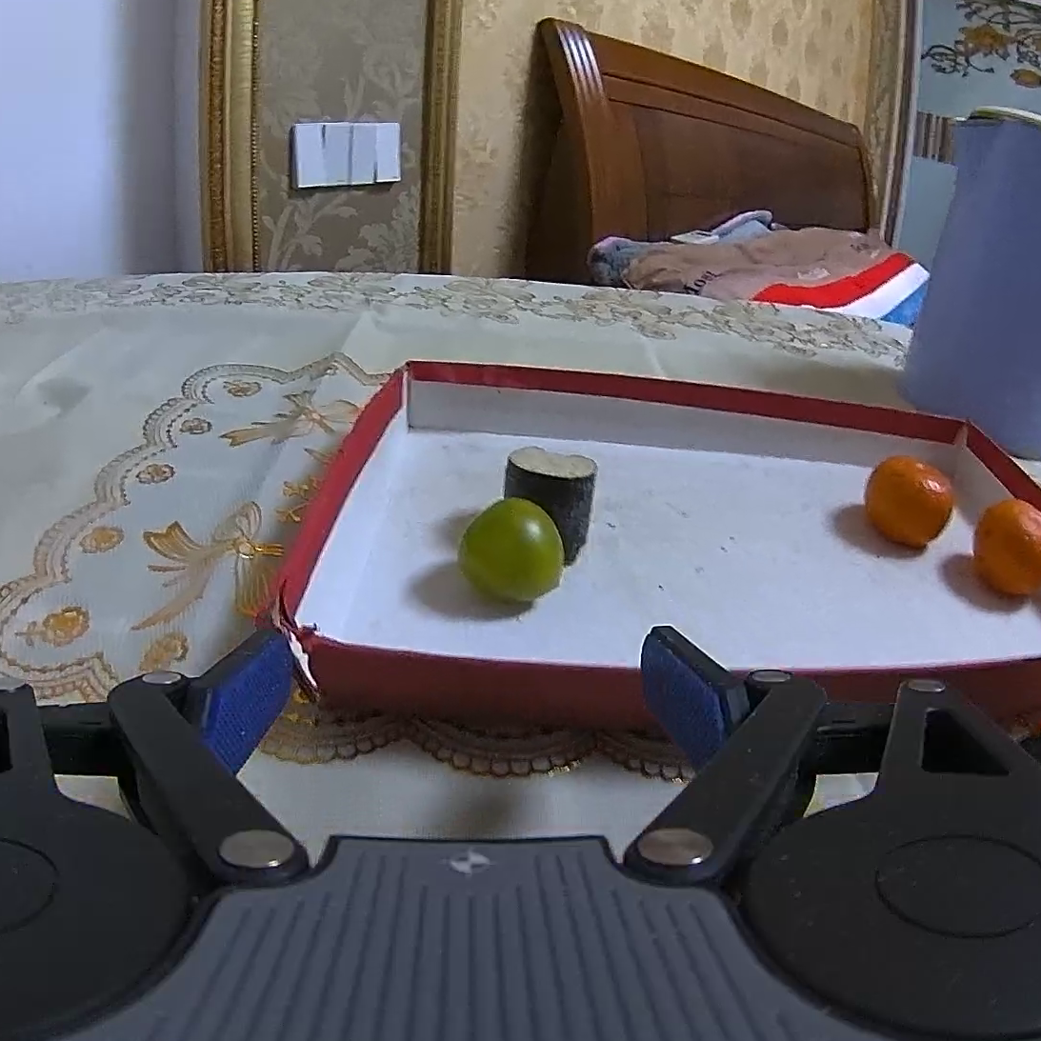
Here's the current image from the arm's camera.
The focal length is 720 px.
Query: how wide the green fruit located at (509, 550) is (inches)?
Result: 1.3 inches
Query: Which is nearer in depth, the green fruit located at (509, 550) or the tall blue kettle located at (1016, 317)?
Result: The green fruit
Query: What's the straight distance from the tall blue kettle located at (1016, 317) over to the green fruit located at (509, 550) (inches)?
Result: 15.5 inches
